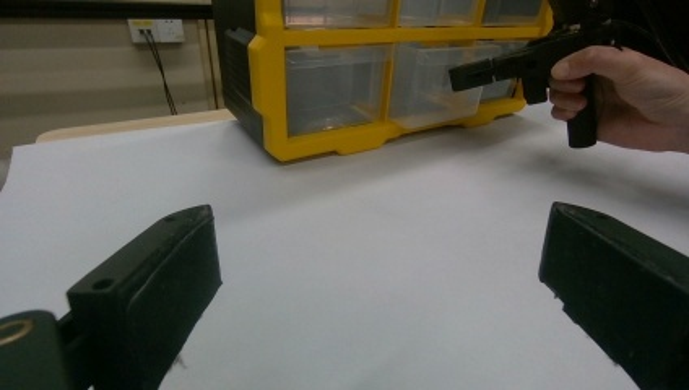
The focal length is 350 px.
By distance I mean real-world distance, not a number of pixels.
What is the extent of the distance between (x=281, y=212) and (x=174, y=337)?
0.210m

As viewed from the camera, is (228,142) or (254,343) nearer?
(254,343)

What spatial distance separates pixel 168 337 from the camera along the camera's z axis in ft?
0.225

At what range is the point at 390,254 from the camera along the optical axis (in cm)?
24.3

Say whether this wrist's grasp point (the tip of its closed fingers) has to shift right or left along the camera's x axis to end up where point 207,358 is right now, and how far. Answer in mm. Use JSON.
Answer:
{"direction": "left", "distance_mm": 76}

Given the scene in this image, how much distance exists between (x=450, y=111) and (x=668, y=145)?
0.642 ft

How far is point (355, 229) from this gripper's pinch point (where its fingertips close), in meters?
0.152

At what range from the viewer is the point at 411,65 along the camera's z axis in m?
0.357

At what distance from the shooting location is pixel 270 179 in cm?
32.1

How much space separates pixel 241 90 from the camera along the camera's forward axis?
0.352 meters

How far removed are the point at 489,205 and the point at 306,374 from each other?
0.212 m

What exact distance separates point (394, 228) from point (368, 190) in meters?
0.056

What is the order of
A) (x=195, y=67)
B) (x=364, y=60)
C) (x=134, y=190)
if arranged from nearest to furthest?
1. (x=134, y=190)
2. (x=364, y=60)
3. (x=195, y=67)

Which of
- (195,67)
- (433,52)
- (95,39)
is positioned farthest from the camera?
(195,67)

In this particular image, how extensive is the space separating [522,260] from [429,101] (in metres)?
0.207

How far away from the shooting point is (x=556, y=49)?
304mm

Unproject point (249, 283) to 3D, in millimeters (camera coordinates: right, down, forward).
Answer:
(-58, 53, 213)

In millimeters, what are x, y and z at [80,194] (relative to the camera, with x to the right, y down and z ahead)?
(-216, -1, 286)

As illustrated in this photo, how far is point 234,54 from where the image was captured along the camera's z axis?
342 mm

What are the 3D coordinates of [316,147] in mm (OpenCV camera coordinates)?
(-28, -47, 345)

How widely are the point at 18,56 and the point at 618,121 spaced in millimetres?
1706

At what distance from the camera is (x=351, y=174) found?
337 millimetres

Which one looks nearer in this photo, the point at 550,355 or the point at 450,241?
the point at 550,355

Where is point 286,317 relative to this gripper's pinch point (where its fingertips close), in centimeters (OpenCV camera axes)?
(-4.1, 5.9, 7.9)

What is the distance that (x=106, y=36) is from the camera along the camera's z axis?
1.311m

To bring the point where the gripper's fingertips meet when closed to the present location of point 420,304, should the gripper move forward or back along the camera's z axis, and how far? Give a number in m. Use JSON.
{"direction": "forward", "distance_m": 0.092}

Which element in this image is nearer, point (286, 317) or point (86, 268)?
point (286, 317)
